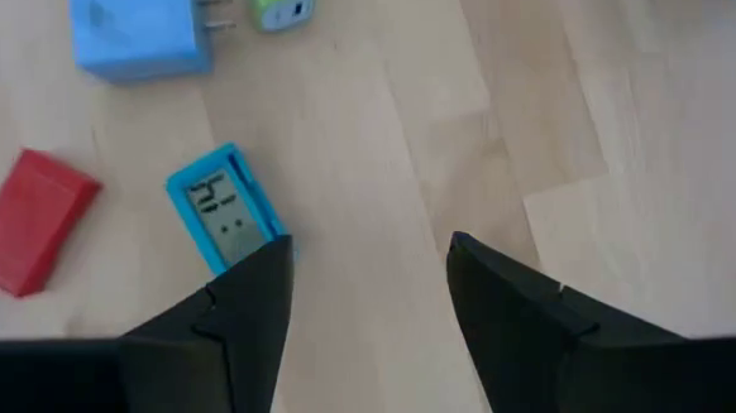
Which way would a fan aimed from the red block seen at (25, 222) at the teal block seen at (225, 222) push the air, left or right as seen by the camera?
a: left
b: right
b

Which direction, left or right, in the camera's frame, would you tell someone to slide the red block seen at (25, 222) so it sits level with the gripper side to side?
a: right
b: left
a

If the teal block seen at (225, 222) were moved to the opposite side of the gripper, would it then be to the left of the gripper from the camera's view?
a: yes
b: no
b

